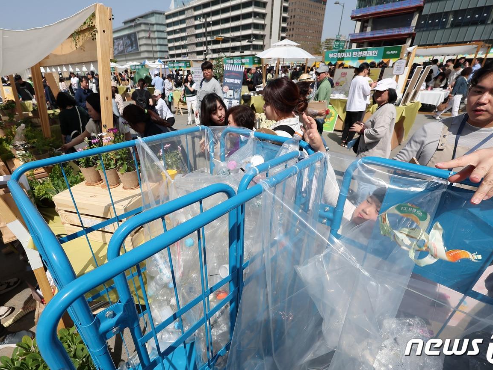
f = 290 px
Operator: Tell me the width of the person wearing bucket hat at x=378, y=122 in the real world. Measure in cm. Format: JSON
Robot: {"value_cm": 43.6}
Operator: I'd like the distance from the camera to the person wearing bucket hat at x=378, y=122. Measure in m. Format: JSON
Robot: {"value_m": 3.212}
